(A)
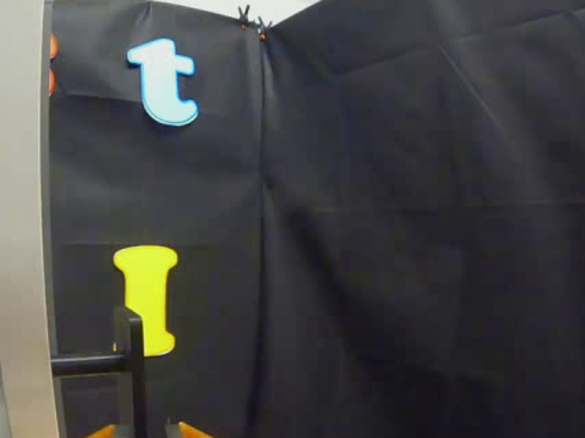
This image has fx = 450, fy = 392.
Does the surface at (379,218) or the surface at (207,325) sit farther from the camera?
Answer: surface at (207,325)
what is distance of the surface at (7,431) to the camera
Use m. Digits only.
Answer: 0.454
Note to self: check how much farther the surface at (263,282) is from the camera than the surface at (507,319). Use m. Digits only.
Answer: 0.554
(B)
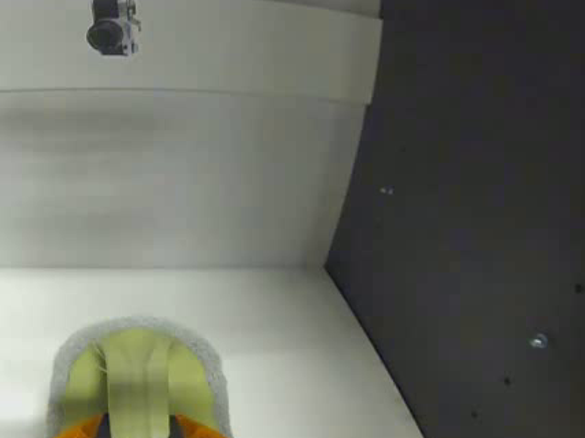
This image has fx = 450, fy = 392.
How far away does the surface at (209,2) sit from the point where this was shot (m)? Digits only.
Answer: 0.262
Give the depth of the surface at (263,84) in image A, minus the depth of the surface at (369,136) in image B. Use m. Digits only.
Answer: 1.033
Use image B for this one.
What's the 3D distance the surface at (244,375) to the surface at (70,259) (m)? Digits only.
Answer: 0.179
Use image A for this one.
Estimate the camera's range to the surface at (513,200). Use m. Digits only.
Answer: 0.756
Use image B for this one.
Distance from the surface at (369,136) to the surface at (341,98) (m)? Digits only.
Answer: 0.039
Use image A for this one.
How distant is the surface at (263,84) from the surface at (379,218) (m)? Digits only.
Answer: 0.657
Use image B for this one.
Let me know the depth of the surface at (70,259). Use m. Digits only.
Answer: 0.331
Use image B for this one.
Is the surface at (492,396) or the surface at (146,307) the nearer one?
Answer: surface at (492,396)
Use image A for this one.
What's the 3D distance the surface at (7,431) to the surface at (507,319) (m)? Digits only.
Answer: 0.839
